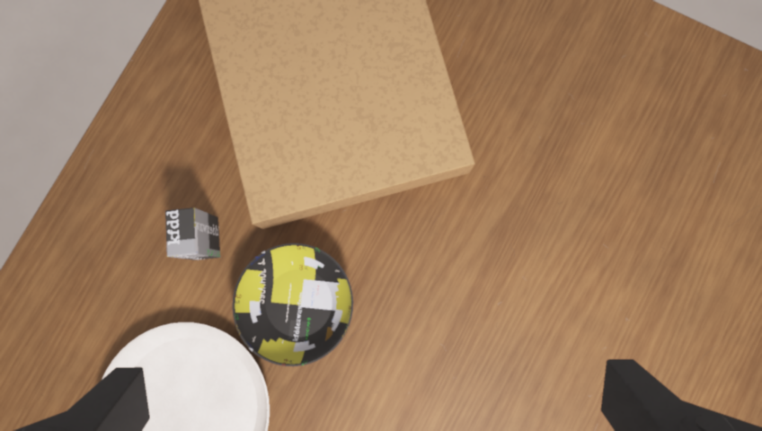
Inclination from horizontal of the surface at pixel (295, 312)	0°
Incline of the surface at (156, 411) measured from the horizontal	0°
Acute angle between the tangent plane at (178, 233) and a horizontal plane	0°
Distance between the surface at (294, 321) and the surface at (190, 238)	103 mm
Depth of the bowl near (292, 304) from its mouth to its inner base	25 mm
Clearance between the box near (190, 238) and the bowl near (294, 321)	30 mm
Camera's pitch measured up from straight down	8°
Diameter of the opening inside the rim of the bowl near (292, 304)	88 mm
